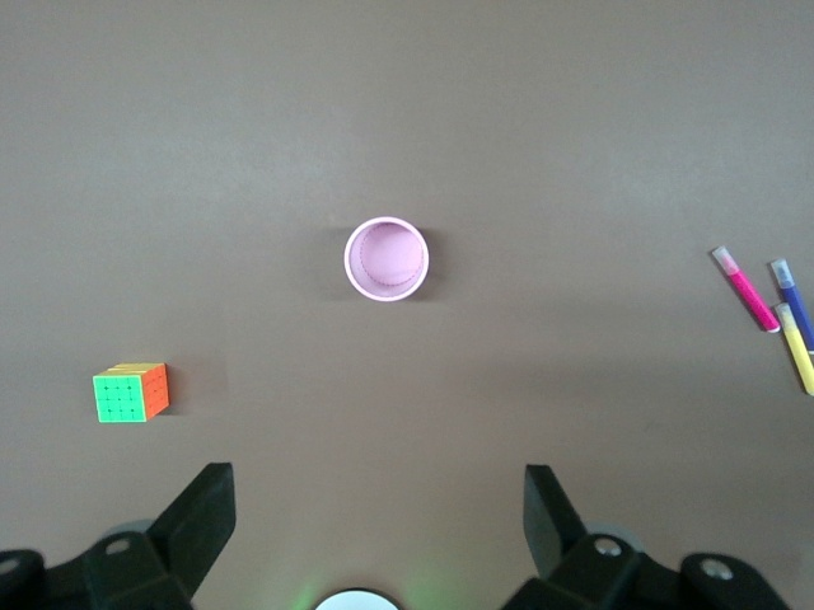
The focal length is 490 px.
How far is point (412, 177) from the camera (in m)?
0.603
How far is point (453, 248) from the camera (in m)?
0.617
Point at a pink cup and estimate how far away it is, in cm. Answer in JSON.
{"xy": [386, 250], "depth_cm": 60.9}
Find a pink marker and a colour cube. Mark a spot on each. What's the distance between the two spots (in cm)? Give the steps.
Pink marker: at (753, 299), depth ≈ 61.4 cm
Colour cube: at (131, 390), depth ≈ 59.2 cm
Offset across the image ≈ 77.6 cm
Depth offset = 61.4 − 59.2 = 2.2 cm
Straight-line distance = √(offset across the image² + depth offset²) = √(77.6² + 2.2²) = 77.6 cm
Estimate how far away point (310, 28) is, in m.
0.574
